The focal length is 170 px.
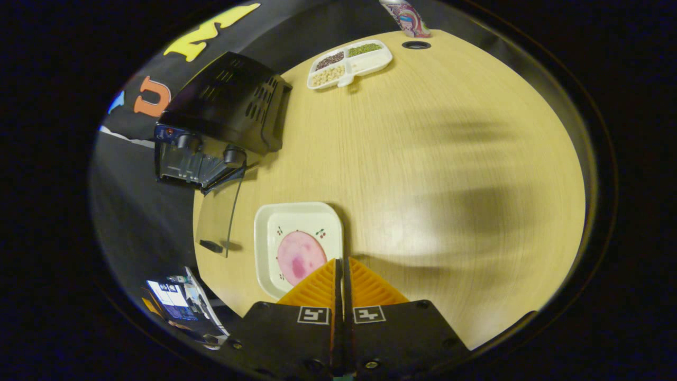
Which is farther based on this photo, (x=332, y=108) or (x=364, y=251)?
(x=332, y=108)

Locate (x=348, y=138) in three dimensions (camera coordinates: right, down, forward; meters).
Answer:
(0.011, -0.075, 0.192)

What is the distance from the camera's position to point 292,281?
0.610 ft

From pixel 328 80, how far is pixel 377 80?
8.5 cm

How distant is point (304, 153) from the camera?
0.732ft

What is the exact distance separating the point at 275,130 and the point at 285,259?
229 millimetres

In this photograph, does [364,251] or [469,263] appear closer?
[469,263]

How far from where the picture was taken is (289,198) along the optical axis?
22.4 cm

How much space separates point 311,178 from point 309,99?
171 mm

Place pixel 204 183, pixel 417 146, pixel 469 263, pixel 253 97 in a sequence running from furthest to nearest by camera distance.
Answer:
pixel 204 183 > pixel 253 97 > pixel 417 146 > pixel 469 263

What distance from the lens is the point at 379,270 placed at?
146 mm

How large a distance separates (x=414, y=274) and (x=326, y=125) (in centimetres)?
22.5

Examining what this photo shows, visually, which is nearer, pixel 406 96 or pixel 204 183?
pixel 406 96

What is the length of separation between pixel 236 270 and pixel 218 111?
33.7 centimetres

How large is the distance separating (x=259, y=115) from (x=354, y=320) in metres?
0.288

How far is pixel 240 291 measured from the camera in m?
0.271

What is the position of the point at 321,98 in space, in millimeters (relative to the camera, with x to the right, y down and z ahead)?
(-30, -178, 236)

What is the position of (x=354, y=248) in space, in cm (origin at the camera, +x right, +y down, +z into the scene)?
(1.5, 6.2, 16.4)

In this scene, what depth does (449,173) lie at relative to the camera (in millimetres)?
131

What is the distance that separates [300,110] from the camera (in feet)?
0.836

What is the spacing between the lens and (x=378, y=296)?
0.085m

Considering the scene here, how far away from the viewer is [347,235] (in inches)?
6.69

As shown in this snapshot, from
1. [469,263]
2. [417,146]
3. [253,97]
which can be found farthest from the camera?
[253,97]
